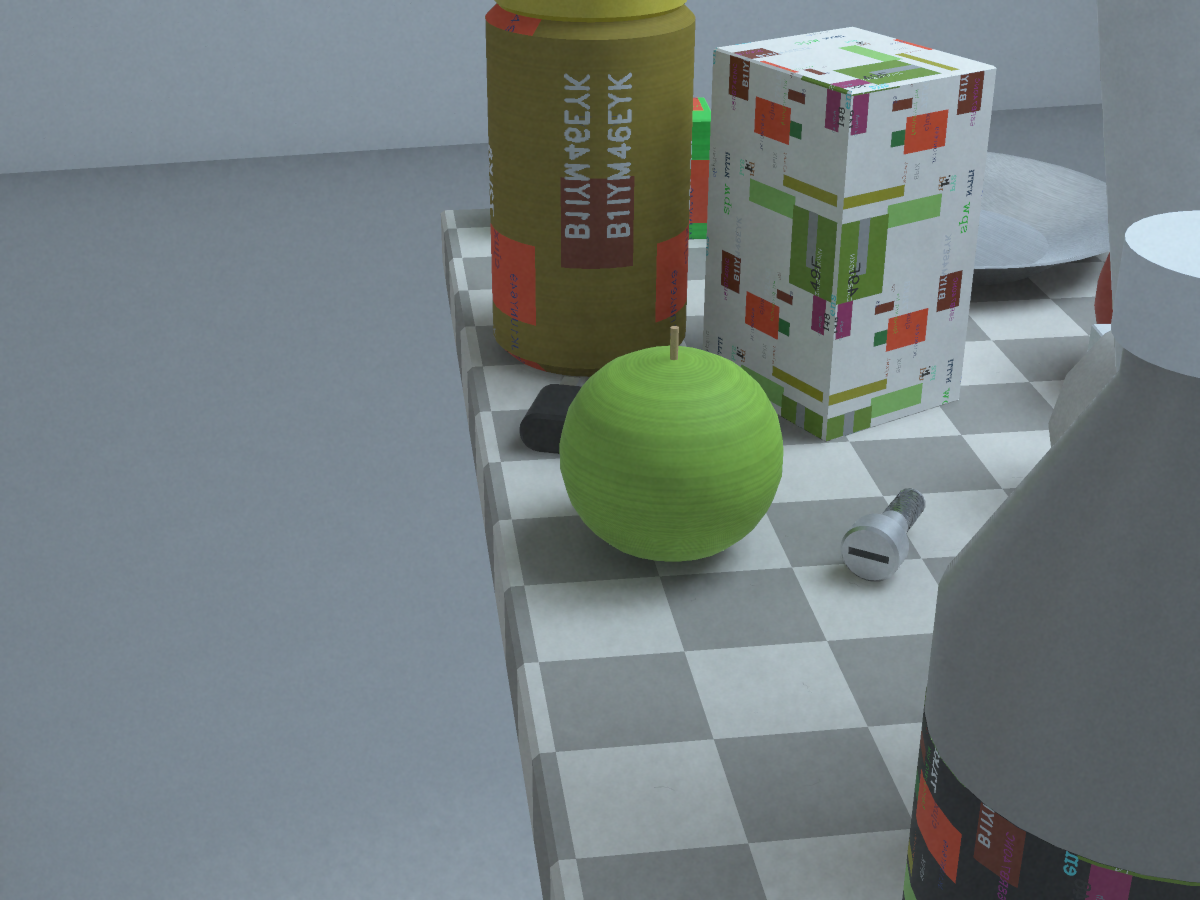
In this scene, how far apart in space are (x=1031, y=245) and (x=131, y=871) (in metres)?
1.012

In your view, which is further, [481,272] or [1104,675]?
[481,272]

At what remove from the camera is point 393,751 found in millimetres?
1590

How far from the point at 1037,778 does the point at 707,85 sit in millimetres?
3393

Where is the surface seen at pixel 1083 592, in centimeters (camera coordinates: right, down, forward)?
(6.4, 1.9, 21.9)

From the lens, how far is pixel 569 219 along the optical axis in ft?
2.000

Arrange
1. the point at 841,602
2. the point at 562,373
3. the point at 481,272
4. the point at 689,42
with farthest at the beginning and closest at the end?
the point at 481,272
the point at 562,373
the point at 689,42
the point at 841,602

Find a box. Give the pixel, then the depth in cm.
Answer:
(844, 222), 55.6 cm

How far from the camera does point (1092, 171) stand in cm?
329.1

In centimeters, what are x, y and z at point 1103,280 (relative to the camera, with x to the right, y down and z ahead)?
(18.8, -6.3, 61.6)

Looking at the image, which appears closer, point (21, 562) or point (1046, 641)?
point (1046, 641)

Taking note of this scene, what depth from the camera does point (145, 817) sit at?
4.921ft

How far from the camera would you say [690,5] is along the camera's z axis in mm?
3426

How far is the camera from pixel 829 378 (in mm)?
582

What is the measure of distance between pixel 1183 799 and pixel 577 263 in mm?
427

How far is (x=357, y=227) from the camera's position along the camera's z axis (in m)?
2.963

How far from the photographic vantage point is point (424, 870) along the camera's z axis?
4.719 ft

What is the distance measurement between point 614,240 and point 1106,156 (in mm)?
300
